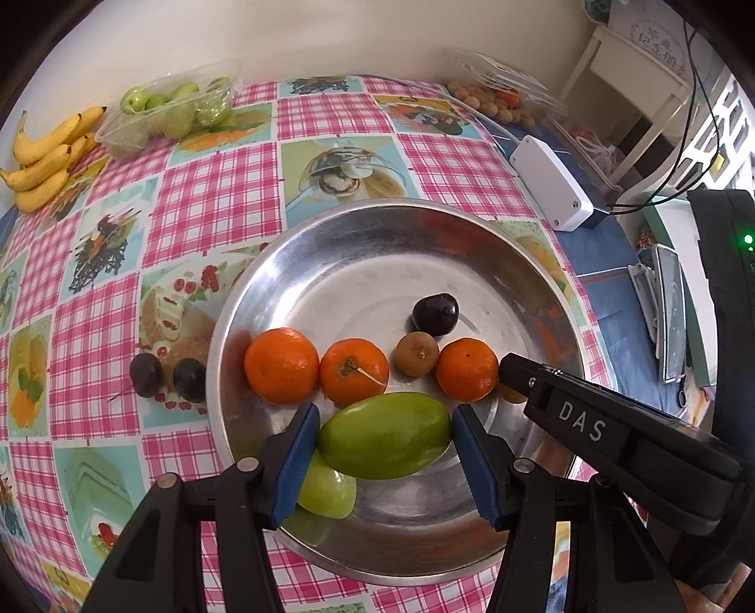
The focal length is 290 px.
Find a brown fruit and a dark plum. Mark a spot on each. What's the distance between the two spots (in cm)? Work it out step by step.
Brown fruit: pixel (416, 354), depth ~ 15.9 cm
Dark plum: pixel (435, 314), depth ~ 16.9 cm
Gap across the image ~ 2.6 cm
Depth gap = 16.9 - 15.9 = 1.0 cm
Total distance = sqrt(gap across the image**2 + depth gap**2) = sqrt(2.6**2 + 1.0**2) = 2.8 cm
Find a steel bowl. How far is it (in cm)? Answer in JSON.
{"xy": [378, 222], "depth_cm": 18.4}
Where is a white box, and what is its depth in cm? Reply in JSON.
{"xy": [552, 189], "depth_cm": 24.1}
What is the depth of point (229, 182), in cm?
20.6
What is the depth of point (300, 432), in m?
0.09
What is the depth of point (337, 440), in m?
0.10
